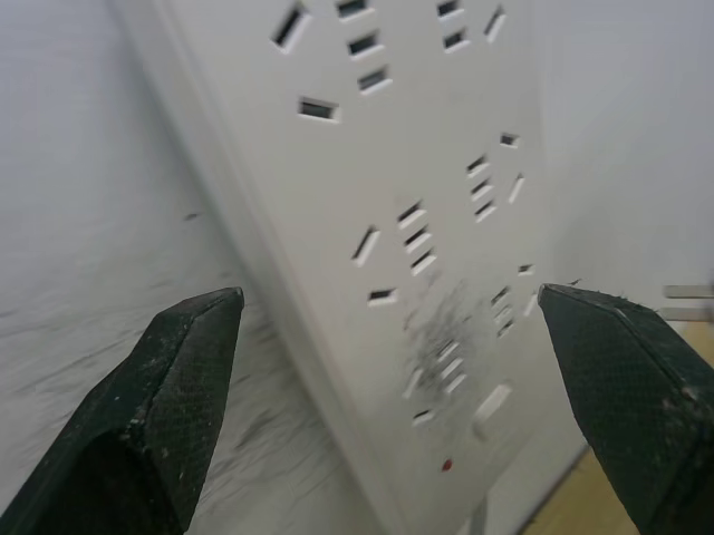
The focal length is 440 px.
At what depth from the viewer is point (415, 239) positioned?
9.8 centimetres

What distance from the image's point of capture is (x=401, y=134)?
3.54 inches

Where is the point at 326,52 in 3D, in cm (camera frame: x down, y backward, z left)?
(-3.7, -7.5, 0.5)

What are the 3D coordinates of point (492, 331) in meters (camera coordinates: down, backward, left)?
(0.018, -0.122, -0.039)

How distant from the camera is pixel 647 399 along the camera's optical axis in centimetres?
6.5

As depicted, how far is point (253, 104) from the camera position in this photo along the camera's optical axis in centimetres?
7.0

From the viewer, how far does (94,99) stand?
8.2cm

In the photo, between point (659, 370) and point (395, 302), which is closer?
point (659, 370)

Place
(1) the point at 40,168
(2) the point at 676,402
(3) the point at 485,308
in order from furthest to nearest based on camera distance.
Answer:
(3) the point at 485,308
(1) the point at 40,168
(2) the point at 676,402

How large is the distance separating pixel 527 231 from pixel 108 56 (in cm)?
10.8

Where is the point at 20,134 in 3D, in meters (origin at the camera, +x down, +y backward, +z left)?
(-0.024, -0.077, 0.059)

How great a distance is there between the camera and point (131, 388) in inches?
2.42

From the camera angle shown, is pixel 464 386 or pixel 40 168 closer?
pixel 40 168

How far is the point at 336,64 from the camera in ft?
0.25

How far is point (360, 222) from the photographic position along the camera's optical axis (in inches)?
3.46

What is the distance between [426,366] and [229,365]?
0.05 metres

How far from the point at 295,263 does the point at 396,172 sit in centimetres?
2.9

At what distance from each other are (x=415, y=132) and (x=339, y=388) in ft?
0.19

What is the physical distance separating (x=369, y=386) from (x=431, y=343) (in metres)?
0.02

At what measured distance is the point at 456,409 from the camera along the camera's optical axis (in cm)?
12.3

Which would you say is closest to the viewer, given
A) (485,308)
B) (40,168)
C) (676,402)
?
(676,402)

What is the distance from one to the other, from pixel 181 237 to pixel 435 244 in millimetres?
58

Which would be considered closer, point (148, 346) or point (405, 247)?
point (148, 346)
